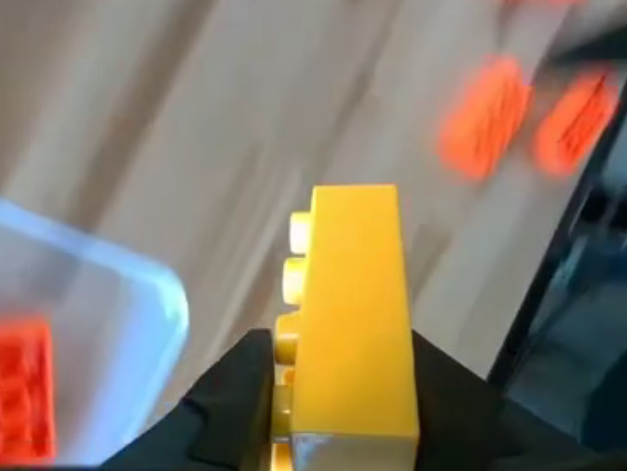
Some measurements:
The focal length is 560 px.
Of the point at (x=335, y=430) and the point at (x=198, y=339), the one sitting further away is the point at (x=198, y=339).
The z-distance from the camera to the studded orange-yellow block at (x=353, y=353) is 8.8 cm.
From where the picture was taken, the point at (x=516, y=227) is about 42.9 cm away.
